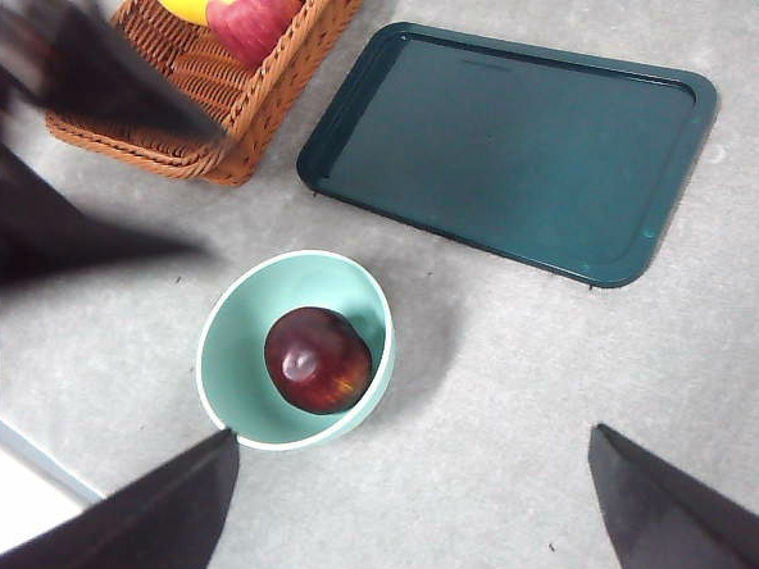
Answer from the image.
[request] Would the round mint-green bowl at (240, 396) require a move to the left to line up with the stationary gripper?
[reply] No
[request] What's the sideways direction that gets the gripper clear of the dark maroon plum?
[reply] Right
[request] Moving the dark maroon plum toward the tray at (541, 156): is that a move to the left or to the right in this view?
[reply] Right
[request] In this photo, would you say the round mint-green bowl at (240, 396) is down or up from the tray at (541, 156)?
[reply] Down
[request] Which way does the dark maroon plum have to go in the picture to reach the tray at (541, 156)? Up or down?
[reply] Up
